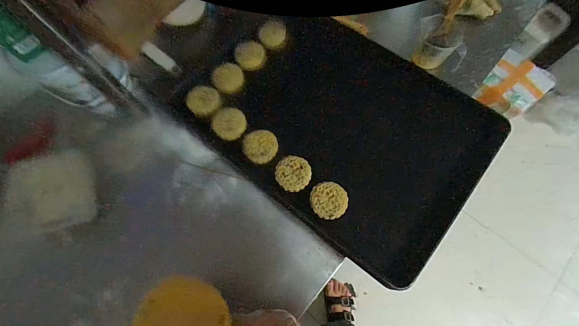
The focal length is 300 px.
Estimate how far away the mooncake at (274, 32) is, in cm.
65.6
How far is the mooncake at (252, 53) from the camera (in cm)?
64.5
